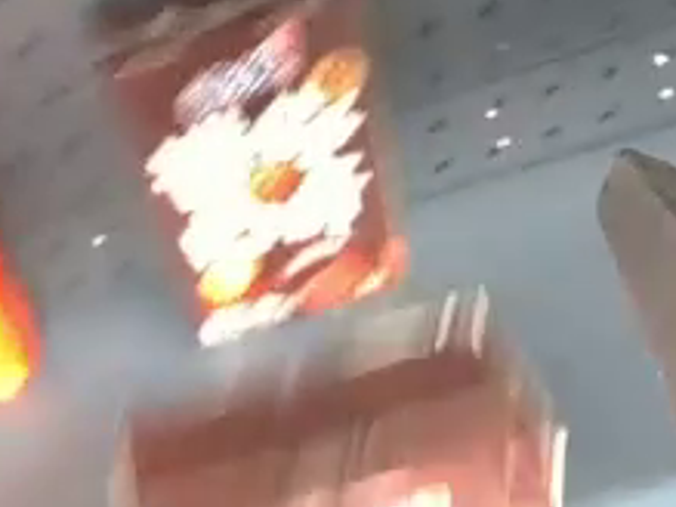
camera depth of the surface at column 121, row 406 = 41.9 centimeters
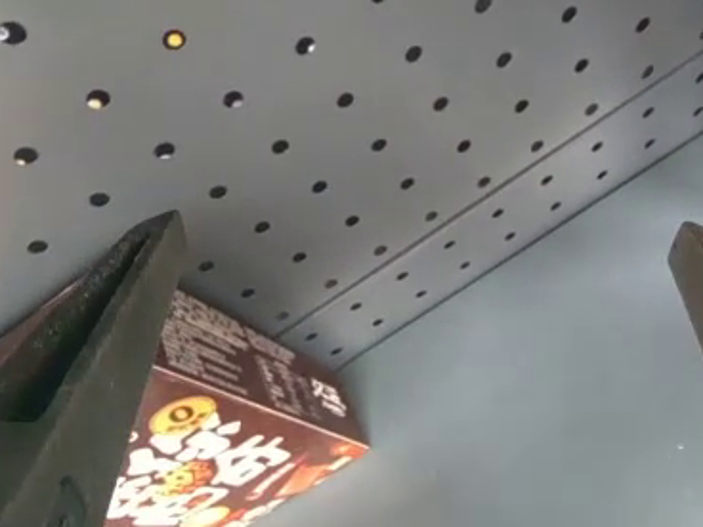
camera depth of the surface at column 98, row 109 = 16.4 centimeters
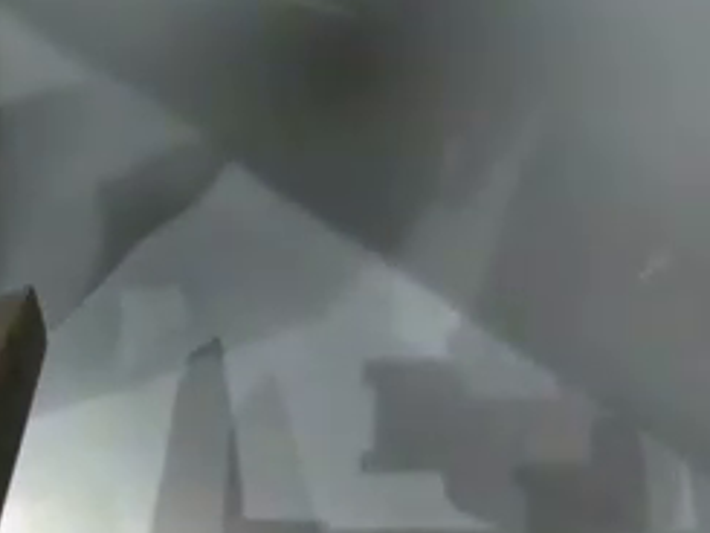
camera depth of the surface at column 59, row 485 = 19.5 centimeters
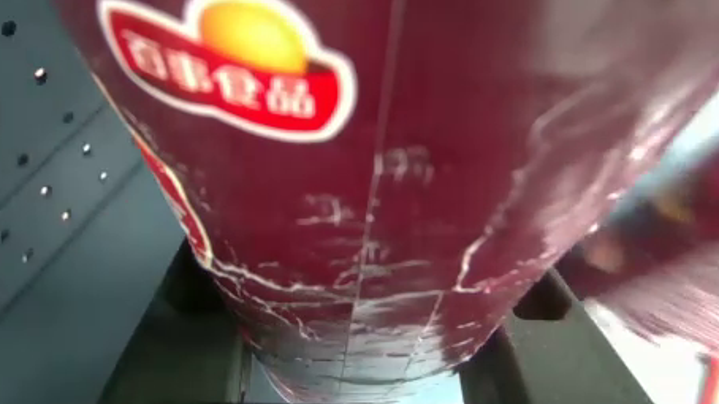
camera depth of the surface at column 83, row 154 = 22.0 centimeters
